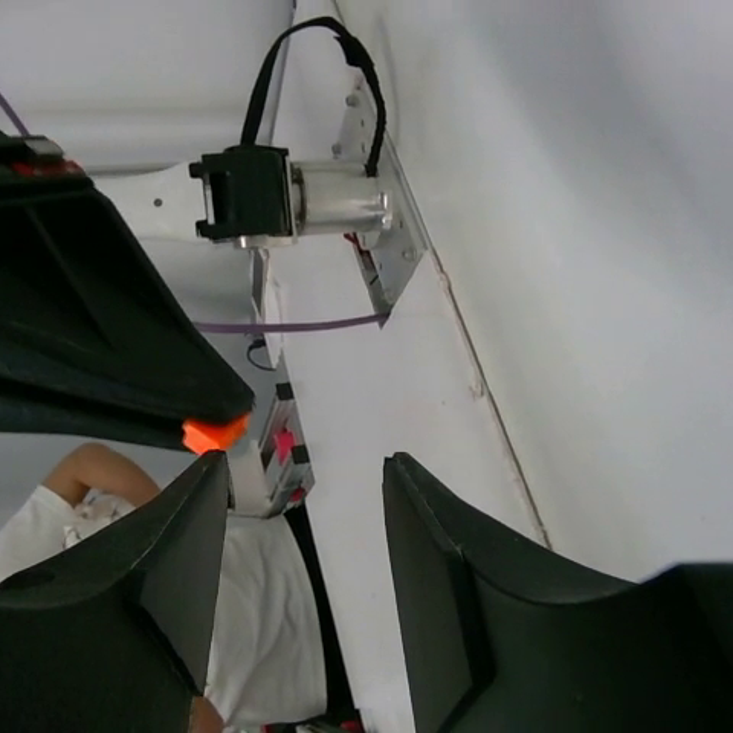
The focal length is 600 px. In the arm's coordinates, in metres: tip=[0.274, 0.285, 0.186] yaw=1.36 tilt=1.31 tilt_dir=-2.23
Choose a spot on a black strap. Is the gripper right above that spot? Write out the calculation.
Black strap: at (355, 52)
Where the gripper would land: right of the picture
Gap right in the picture ≈ -0.396 m
Gap up in the picture ≈ 0.118 m
Picture right, in the arm's axes = (cos(yaw), sin(yaw)) = (cos(1.36), sin(1.36)) = (0.209, 0.978)
Picture up, in the arm's axes = (-sin(yaw), cos(yaw)) = (-0.978, 0.209)
Move = gap right × picture right + gap up × picture up = -0.396 × (0.209, 0.978) + 0.118 × (-0.978, 0.209) = (-0.198, -0.363) m
Goal = tip + move = (0.274, 0.285) + (-0.198, -0.363) = (0.076, -0.078) m
Length of the move = √((-0.198)² + (-0.363)²) = 0.413 m
Lined up (within 0.02 m)? 0.413 ≥ 0.02, so no
